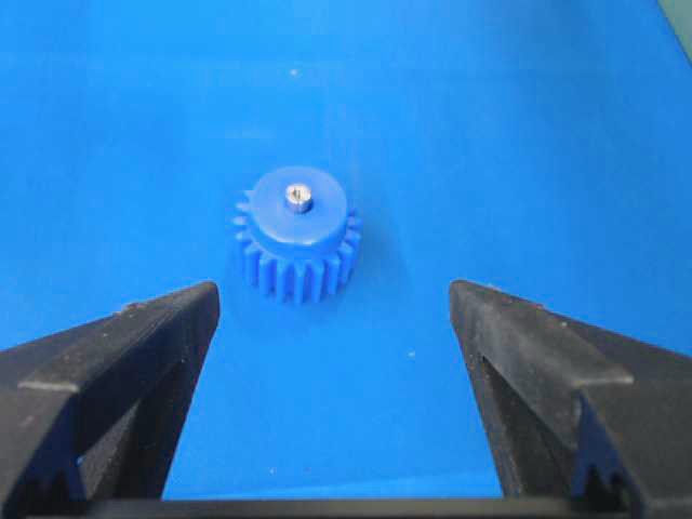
- How far off is the spot at [561, 167] from the spot at [225, 225] (cm)? No need to be exact.
- The segment joining the spot at [225, 225] and the spot at [561, 167] has a length of 22 cm.
- Depth of the spot at [225, 225] from the viewer (cm)? No need to be exact.
- The spot at [225, 225] is at a depth of 39 cm.
- Given 60 cm, is the spot at [181, 197] nearer the camera than that? Yes or no?
- yes
- How far from the camera would you say the spot at [571, 305] is (cm)? No need to be exact.
- The range from the camera to the spot at [571, 305] is 39 cm.
- Tell me the distance between the camera and the spot at [164, 72]. (Unit: cm) No need to be exact.
- Measured from the camera, the spot at [164, 72] is 45 cm away.
- From the camera's point of view, which is nearer: the spot at [222, 110] or the spot at [57, 237]?
- The spot at [222, 110] and the spot at [57, 237] differ in depth, and the closer of them is the spot at [57, 237].
- Estimate how far from the lens the spot at [561, 167] is. (Unit: cm) No need to be exact.
- The estimated depth of the spot at [561, 167] from the camera is 45 cm.
